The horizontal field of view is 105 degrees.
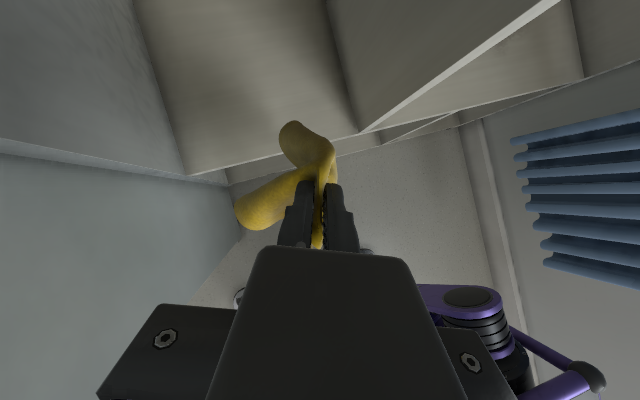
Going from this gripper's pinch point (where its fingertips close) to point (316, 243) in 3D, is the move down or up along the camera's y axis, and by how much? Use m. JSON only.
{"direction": "down", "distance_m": 0.030}

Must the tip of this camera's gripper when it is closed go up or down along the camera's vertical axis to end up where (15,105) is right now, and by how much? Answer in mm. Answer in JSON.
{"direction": "up", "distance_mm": 47}

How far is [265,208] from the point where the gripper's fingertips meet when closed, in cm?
5.3

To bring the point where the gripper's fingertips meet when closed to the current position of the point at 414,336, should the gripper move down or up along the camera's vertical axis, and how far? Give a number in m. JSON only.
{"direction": "down", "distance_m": 0.025}

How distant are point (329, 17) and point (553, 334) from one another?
112.5cm

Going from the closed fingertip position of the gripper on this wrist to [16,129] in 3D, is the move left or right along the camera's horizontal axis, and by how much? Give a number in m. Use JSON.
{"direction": "left", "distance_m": 0.162}

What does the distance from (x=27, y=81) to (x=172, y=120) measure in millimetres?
235

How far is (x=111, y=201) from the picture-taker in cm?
21.8

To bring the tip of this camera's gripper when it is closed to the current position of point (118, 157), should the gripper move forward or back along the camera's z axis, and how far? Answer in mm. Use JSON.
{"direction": "forward", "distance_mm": 47}

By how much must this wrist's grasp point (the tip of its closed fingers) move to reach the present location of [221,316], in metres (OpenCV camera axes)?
(-0.023, 0.033, -0.110)

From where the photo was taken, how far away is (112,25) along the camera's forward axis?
0.903 feet

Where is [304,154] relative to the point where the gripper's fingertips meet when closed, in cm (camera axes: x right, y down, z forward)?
(-1.3, -3.5, 4.4)

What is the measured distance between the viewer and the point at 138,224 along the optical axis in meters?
0.25

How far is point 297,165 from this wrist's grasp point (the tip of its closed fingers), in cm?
14.7

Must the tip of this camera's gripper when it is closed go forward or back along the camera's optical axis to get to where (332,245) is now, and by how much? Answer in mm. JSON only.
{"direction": "back", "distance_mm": 64}

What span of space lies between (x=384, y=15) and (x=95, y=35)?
0.952ft

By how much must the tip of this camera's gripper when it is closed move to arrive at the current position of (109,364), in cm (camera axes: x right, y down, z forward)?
(-14.4, 11.8, 0.0)

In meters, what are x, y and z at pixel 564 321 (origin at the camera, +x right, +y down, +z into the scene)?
(0.752, 0.374, 0.754)

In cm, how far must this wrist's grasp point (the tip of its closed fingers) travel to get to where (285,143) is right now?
12.9

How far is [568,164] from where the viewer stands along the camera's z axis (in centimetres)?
51.6
